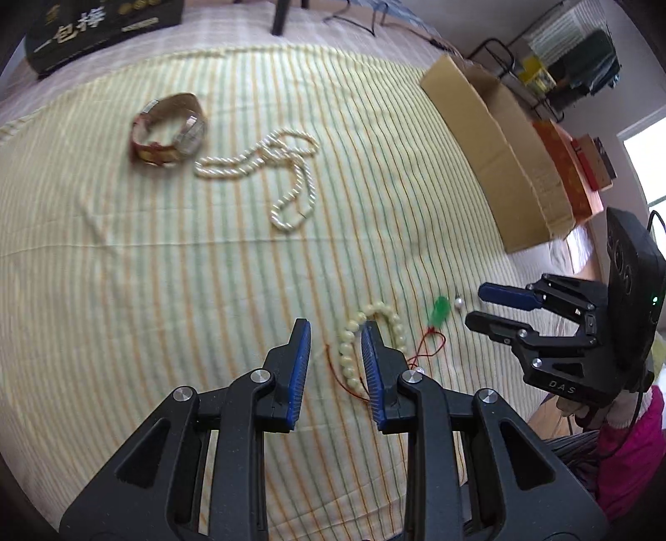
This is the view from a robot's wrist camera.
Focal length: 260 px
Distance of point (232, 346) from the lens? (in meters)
0.127 m
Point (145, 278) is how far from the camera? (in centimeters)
11.6 cm
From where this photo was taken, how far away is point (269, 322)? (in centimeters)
13.8 cm
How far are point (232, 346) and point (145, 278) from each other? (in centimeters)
6.3 cm
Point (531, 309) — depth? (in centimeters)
16.6 cm
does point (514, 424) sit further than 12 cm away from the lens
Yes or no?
No
